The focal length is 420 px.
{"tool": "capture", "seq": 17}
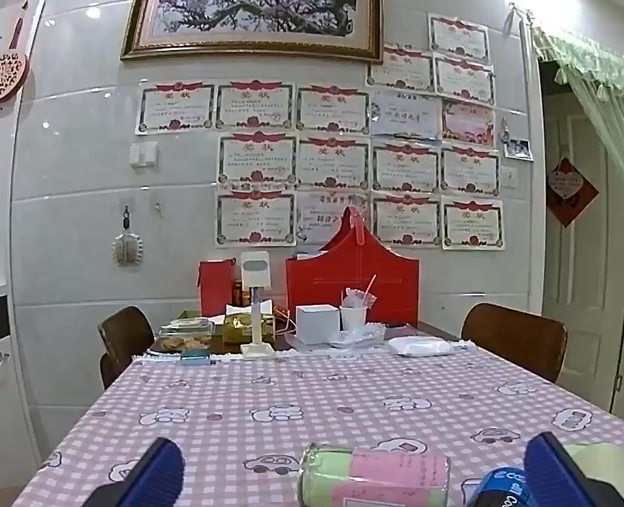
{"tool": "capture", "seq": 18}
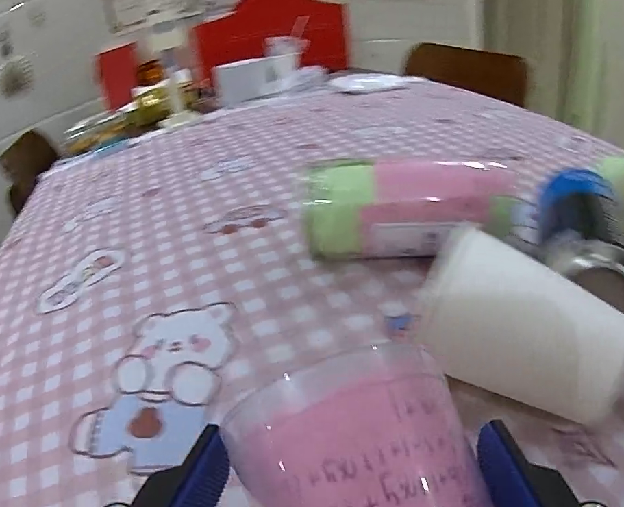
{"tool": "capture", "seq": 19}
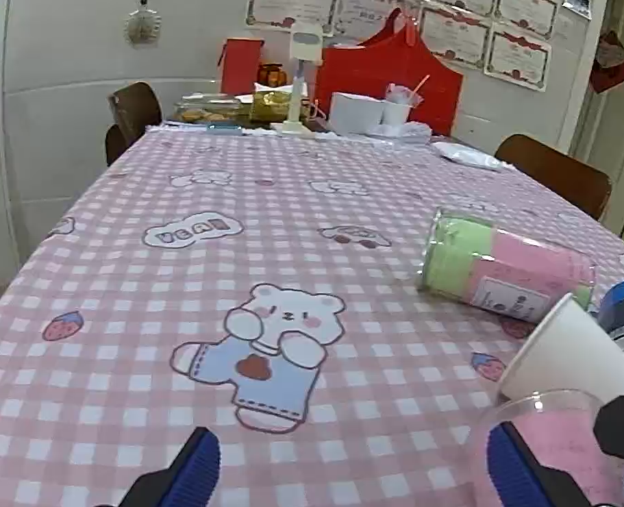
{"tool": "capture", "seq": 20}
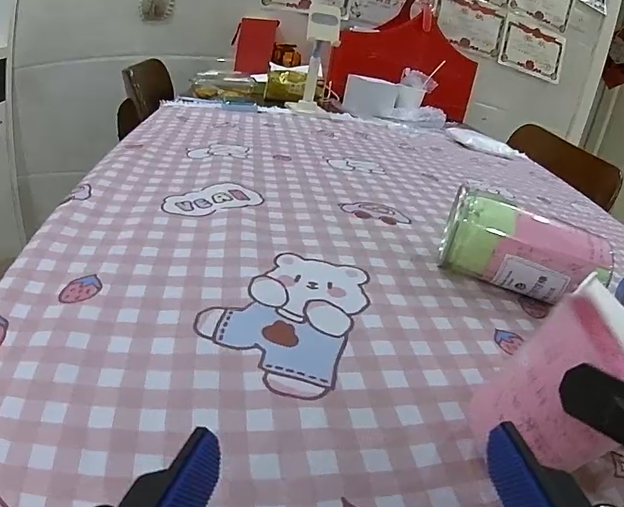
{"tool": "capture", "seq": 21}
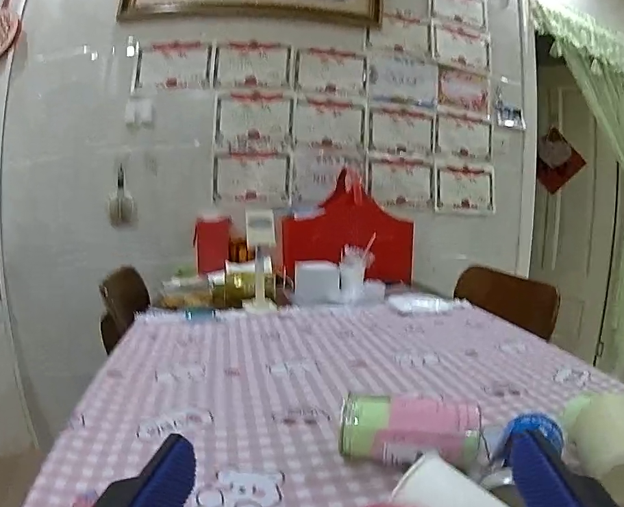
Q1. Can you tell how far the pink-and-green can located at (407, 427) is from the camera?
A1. 1.2 feet.

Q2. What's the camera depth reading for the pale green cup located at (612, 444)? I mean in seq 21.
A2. 0.9 feet.

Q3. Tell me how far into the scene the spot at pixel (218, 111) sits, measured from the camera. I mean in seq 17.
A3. 4.7 feet.

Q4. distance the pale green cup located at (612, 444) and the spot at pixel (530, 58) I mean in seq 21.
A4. 6.0 feet.

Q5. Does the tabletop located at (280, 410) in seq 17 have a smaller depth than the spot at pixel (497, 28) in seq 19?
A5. Yes.

